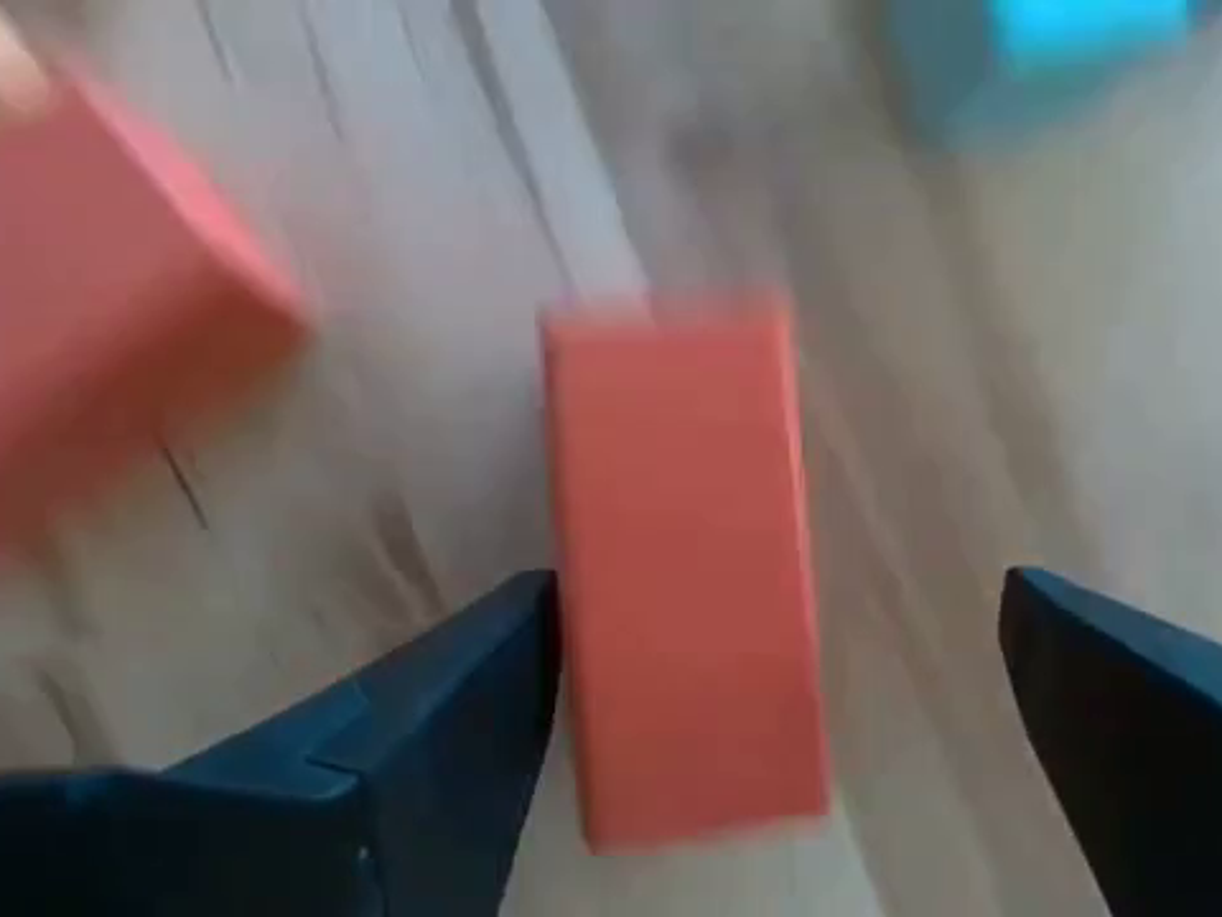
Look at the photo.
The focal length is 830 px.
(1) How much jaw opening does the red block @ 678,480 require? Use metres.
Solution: 0.027 m
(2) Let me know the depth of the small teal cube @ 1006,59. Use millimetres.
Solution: 105 mm
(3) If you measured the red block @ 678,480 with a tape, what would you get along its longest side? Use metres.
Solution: 0.056 m
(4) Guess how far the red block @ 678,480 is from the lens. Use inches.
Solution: 3.6 in
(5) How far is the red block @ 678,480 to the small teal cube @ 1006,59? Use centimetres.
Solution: 6.8 cm
